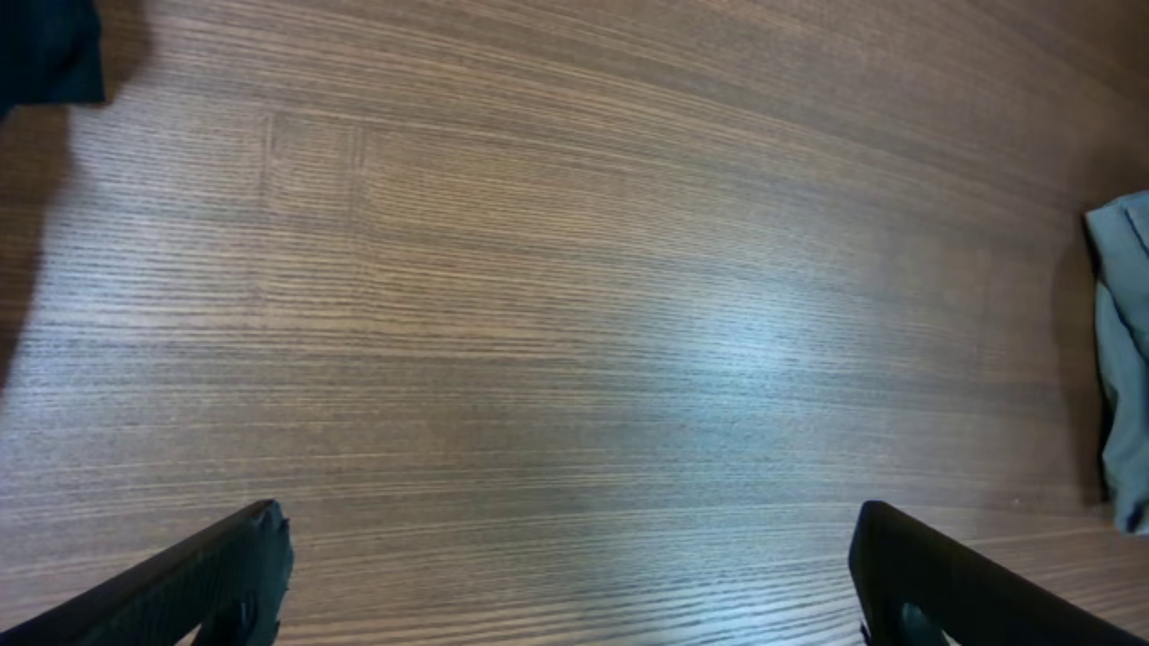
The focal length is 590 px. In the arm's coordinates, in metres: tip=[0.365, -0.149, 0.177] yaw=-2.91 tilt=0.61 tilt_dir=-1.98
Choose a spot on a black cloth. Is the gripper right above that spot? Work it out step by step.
Black cloth: at (58, 70)
Where the gripper would land: (415, 403)
Gap right in the image ≈ -0.128 m
Gap up in the image ≈ 0.124 m
Image right, in the arm's axes = (cos(yaw), sin(yaw)) = (cos(-2.91), sin(-2.91)) = (-0.973, -0.230)
Image up, in the arm's axes = (-sin(yaw), cos(yaw)) = (0.230, -0.973)
Move = gap right × image right + gap up × image up = -0.128 × (-0.973, -0.230) + 0.124 × (0.230, -0.973) = (0.153, -0.091) m
New position = tip + move = (0.365, -0.149) + (0.153, -0.091) = (0.518, -0.240) m
Length of the move = √(0.153² + (-0.091)²) = 0.178 m
Lined up (within 0.02 m)? 0.178 ≥ 0.02, so no
